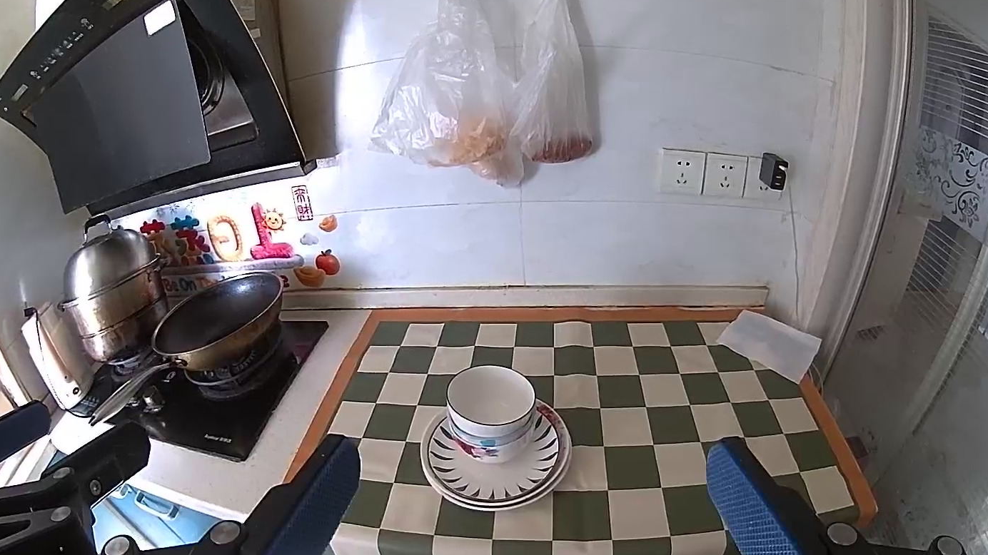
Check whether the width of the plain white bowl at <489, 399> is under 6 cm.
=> no
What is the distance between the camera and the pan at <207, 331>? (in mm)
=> around 769 mm
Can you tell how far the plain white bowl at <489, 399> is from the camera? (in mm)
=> around 553 mm
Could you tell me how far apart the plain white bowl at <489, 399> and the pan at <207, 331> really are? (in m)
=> around 0.689 m
